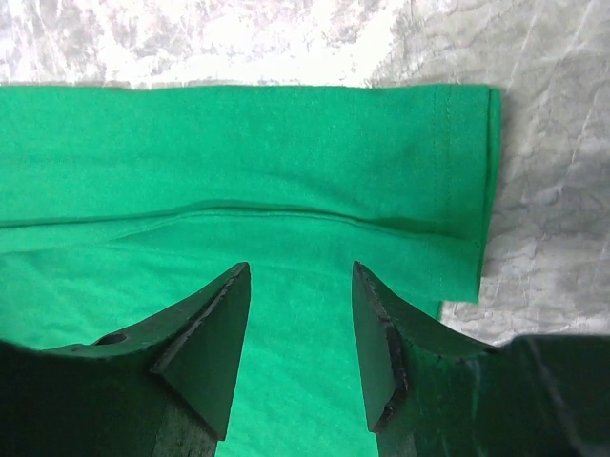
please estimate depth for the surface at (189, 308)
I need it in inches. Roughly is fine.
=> It's 4 in away.
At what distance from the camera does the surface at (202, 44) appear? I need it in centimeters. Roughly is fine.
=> Close to 20 cm.
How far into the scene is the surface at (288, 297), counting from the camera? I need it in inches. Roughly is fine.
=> Somewhere near 9 in.
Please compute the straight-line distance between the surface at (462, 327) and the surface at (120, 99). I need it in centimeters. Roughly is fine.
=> Looks like 23 cm.
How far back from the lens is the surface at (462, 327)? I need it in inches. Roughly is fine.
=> I'd say 8 in.
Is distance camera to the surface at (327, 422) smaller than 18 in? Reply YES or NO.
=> YES
